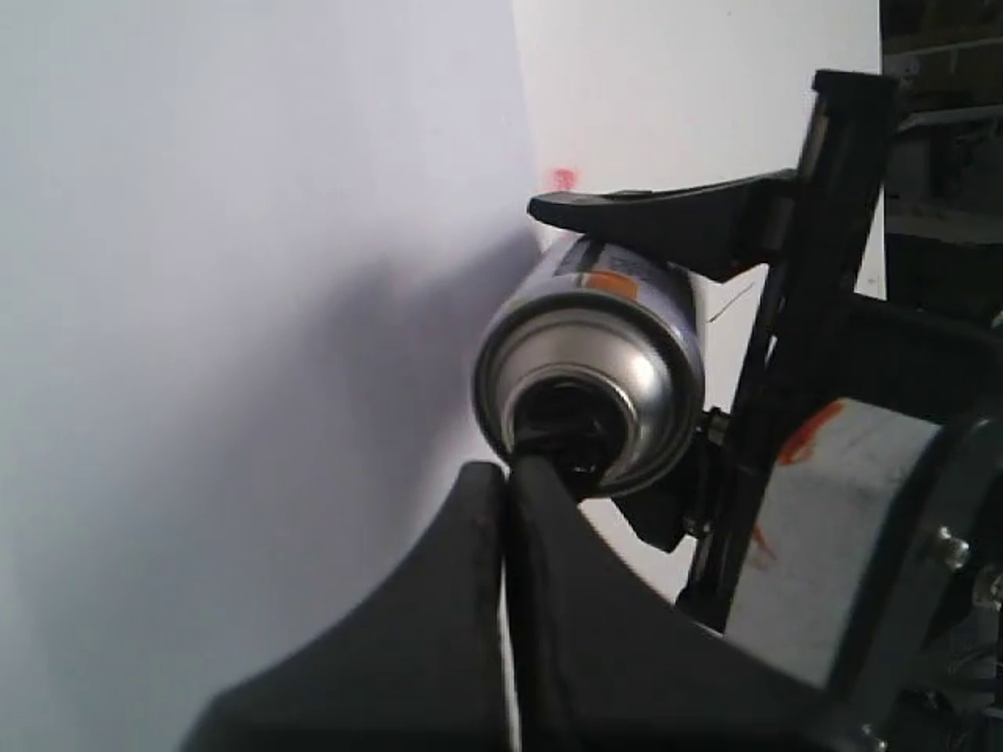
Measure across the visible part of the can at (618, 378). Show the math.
Real span ≈ 6.0 cm
Endpoints: (488, 331), (702, 408)
Span in the image = √((702 - 488)² + (408 - 331)²) = 227 px
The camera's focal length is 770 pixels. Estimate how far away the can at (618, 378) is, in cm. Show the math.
Distance from the camera = focal length · real span / span in the image = 770 · 6.0 / 227 = 20.4 cm
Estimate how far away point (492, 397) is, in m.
0.210
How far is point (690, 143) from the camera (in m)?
0.441
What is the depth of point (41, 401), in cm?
19.1
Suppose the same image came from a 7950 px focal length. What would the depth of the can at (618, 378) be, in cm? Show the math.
Distance from the camera = focal length · real span / span in the image = 7950 · 6.0 / 227 = 210.1 cm
